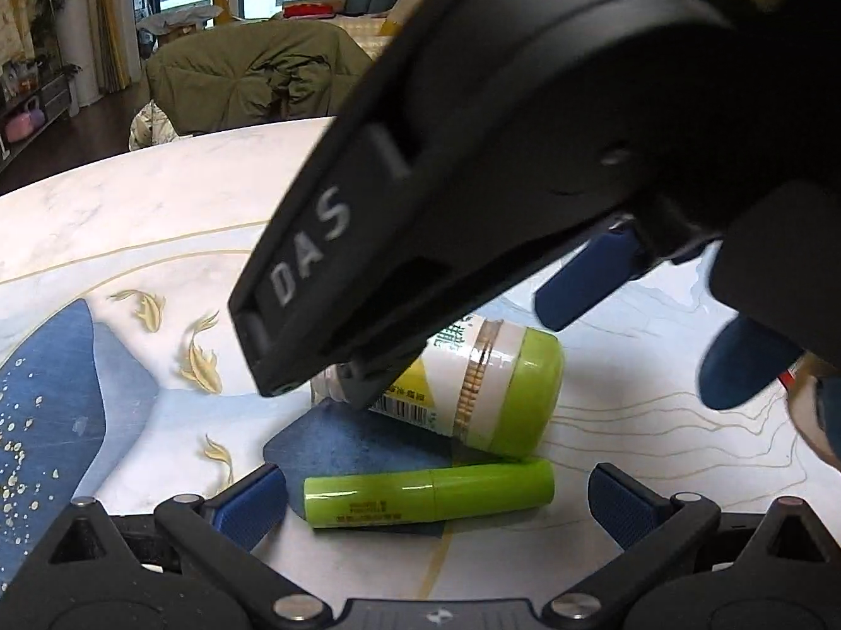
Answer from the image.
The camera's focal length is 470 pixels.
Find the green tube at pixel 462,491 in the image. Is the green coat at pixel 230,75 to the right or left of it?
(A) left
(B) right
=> (A)
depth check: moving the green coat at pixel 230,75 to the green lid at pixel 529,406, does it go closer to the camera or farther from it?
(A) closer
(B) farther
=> (A)
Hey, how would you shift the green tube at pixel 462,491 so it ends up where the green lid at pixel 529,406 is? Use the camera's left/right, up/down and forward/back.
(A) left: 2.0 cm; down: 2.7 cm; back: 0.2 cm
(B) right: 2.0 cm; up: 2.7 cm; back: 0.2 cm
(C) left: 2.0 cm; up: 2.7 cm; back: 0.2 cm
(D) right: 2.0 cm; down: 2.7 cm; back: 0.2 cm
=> (B)
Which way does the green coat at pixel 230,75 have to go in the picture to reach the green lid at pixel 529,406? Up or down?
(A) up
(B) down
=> (B)
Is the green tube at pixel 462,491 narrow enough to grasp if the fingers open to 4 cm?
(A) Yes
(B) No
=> (A)
